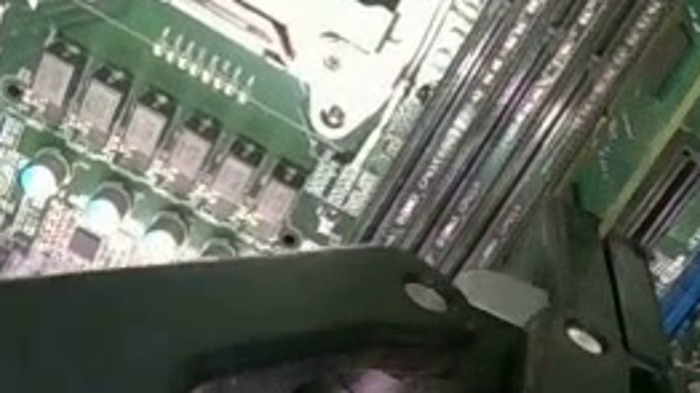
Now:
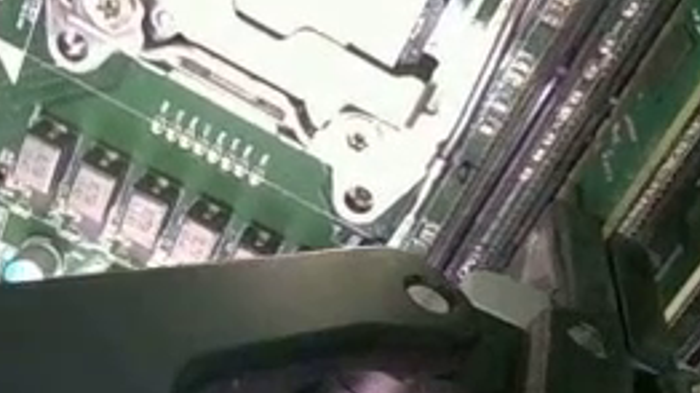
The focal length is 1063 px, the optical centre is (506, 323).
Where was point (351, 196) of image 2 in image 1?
[326, 113]
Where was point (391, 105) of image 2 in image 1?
[362, 32]
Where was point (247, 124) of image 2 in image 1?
[237, 47]
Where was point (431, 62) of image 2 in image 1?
out of view
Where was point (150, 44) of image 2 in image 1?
out of view
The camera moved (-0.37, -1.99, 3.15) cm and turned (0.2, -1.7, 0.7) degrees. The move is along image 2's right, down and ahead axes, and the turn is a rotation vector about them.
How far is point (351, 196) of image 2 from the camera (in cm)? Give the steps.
Match in image 1: (326, 113)
Lens distortion: small
With the camera's turn undone = (326, 113) rotated by (-0.2, 1.7, -0.7) degrees = (356, 120)
Disparity in y = 120 - 196 = -76 px
Pixels from centre = 120 - 323 = -203 px
Depth = (focal length * move down - pixels from centre * move ahead) / disparity = (1063 * (-1.99) - (-203) * 3.15) / (-76) = (-2115.37 - (-639.45)) / (-76) = -1475.92 / (-76) = 19.4 cm
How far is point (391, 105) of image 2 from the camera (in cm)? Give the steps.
Match in image 1: (362, 32)
Lens distortion: small
With the camera's turn undone = (362, 32) rotated by (-0.2, 1.7, -0.7) degrees = (391, 39)
Disparity in y = 39 - 105 = -66 px
Pixels from centre = 39 - 323 = -284 px
Depth = (focal length * move down - pixels from centre * move ahead) / disparity = (1063 * (-1.99) - (-284) * 3.15) / (-66) = (-2115.37 - (-894.6)) / (-66) = -1220.77 / (-66) = 18.5 cm
